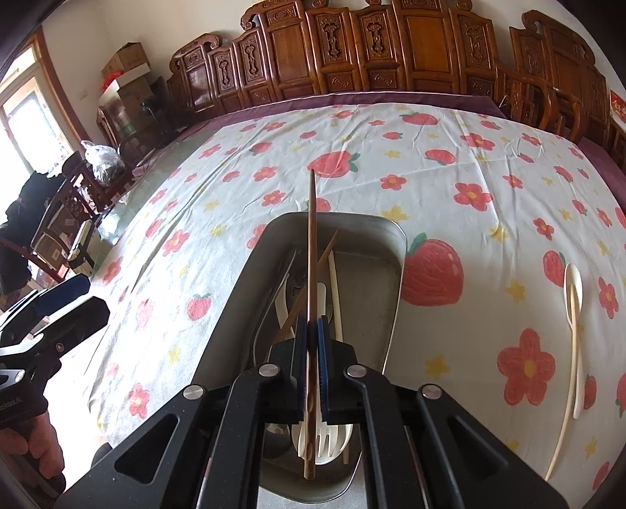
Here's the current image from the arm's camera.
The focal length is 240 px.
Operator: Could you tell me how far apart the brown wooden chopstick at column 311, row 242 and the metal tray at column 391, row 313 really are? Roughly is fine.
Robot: 10 cm
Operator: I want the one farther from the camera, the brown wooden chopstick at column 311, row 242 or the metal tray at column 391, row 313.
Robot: the metal tray
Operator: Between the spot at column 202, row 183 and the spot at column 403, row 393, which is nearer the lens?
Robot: the spot at column 403, row 393
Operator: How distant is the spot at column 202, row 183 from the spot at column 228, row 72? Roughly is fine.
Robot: 123 cm
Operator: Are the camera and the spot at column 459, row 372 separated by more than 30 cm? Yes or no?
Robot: no
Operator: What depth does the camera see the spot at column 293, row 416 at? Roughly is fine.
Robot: 7 cm
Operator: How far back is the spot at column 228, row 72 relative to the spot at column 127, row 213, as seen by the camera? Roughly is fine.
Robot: 57 cm
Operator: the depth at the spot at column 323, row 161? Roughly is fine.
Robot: 36 cm
